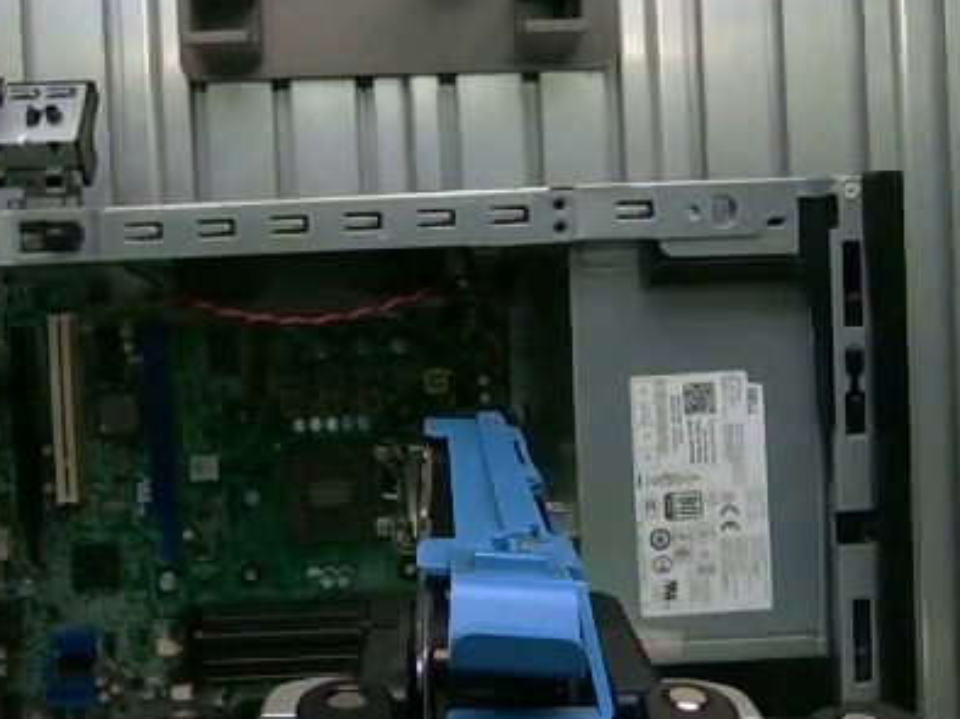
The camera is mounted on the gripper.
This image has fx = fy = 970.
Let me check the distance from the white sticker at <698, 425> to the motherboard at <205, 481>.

~24.2 centimeters

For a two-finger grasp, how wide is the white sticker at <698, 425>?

4.1 centimeters

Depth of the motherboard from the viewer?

About 44.8 centimeters from the camera.

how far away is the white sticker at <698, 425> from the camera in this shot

30.7 centimeters, roughly.

